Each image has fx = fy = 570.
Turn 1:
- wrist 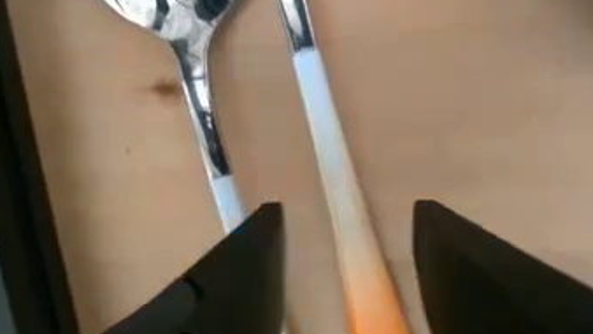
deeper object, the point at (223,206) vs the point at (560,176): the point at (223,206)
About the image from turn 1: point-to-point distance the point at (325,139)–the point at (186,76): 34 mm
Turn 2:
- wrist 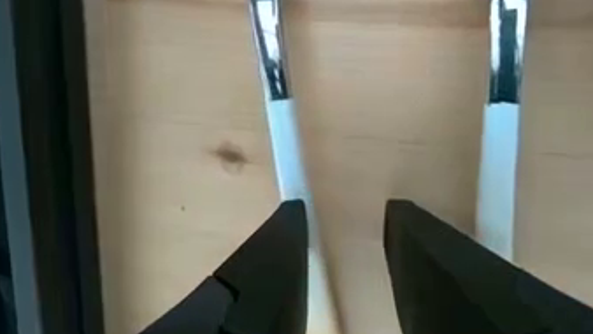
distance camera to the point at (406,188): 110 mm
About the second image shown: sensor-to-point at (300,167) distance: 112 mm
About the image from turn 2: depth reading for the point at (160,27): 119 mm
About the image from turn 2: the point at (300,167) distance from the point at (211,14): 36 mm
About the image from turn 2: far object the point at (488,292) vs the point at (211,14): the point at (211,14)
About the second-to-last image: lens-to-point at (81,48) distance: 134 mm
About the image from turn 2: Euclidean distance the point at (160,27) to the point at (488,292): 84 mm
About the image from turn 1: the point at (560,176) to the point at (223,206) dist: 73 mm
